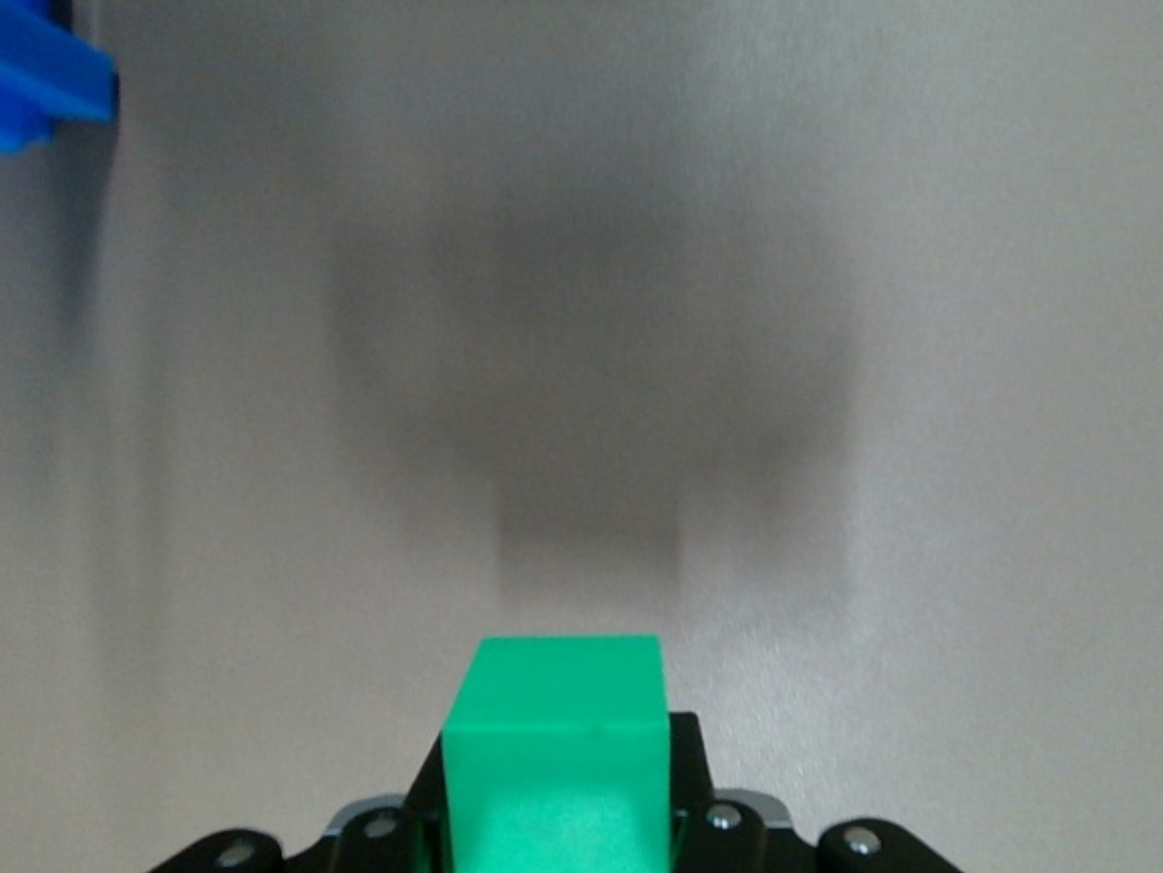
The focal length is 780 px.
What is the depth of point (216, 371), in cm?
22.2
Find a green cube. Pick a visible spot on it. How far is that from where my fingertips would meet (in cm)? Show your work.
Where the fingertips would meet: pixel (571, 755), depth ≈ 16.4 cm
Green cube: pixel (558, 735), depth ≈ 11.9 cm
Forward = object depth - fingertip depth = 11.9 - 16.4 = -4.5 cm
Right of the fingertips ≈ 0.1 cm
Down from the fingertips ≈ -2.0 cm
Straight-line distance = √(forward² + right² + down²) = √((-4.5)² + 0.1² + (-2.0)²) = 4.9 cm
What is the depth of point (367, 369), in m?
0.217
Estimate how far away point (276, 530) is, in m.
0.224
